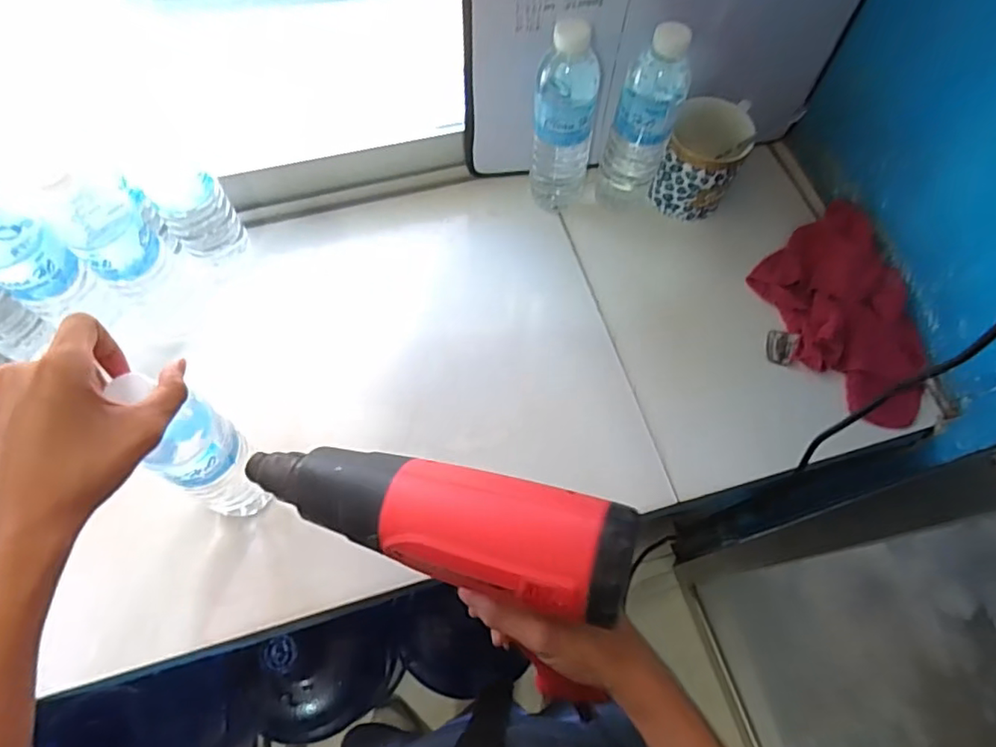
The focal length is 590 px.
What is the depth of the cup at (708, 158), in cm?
64.2
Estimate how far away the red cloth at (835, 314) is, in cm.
61.8
